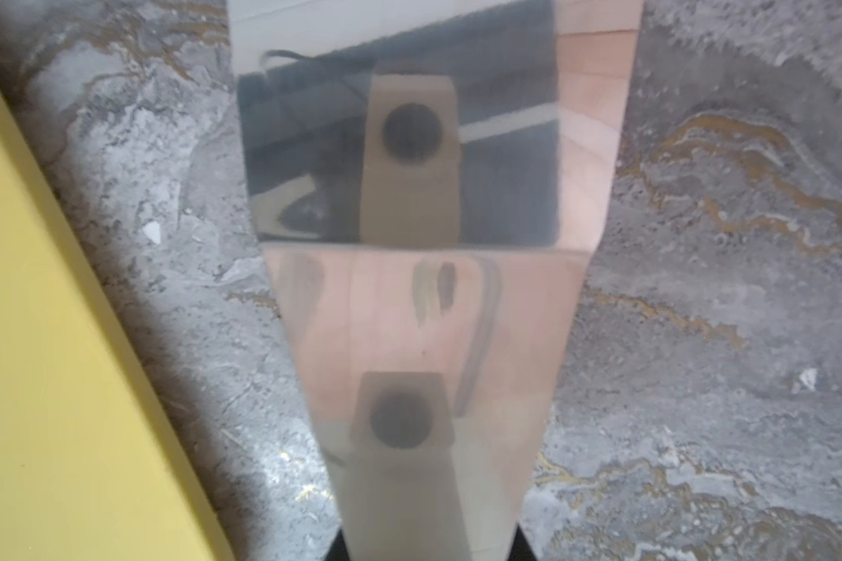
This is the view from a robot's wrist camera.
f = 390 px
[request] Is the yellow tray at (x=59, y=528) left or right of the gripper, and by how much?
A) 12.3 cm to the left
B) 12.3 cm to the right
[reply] A) 12.3 cm to the left
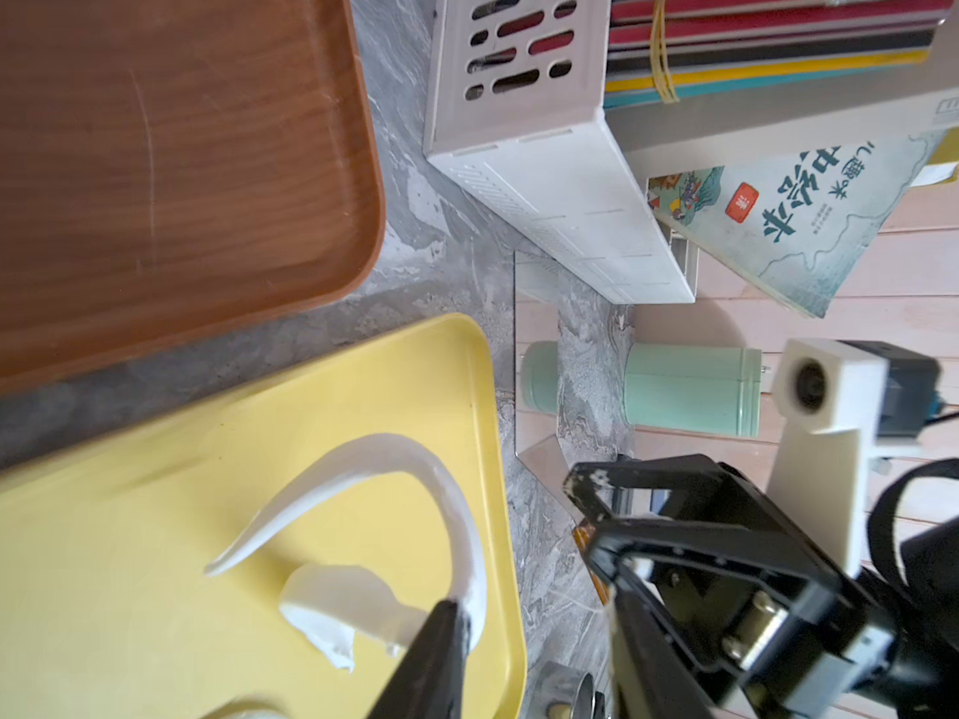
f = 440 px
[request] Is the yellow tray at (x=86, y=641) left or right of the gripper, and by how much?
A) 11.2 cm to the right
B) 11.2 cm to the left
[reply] B) 11.2 cm to the left
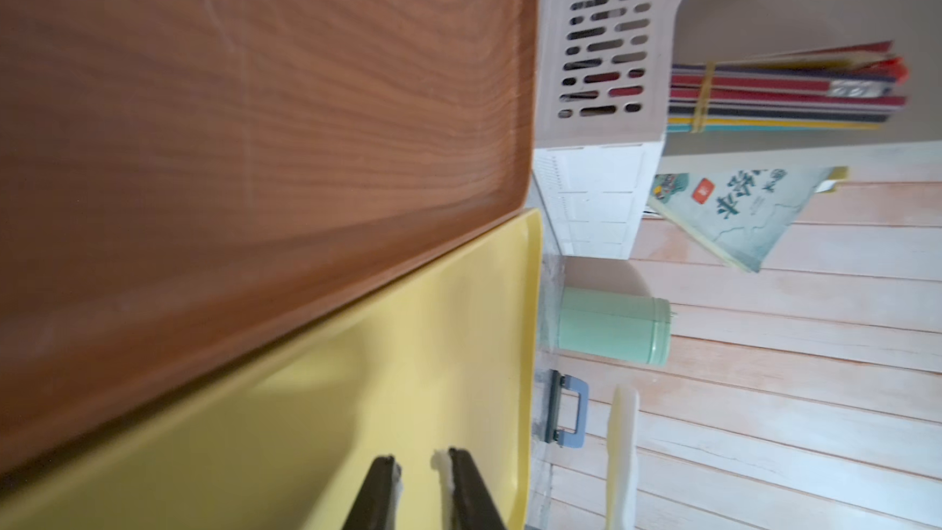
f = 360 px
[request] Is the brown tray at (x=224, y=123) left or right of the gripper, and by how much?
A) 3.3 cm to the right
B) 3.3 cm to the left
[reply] B) 3.3 cm to the left
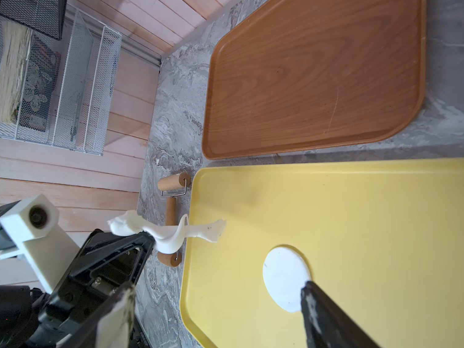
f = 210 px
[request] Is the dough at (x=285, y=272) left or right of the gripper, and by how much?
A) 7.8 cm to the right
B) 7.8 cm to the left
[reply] A) 7.8 cm to the right
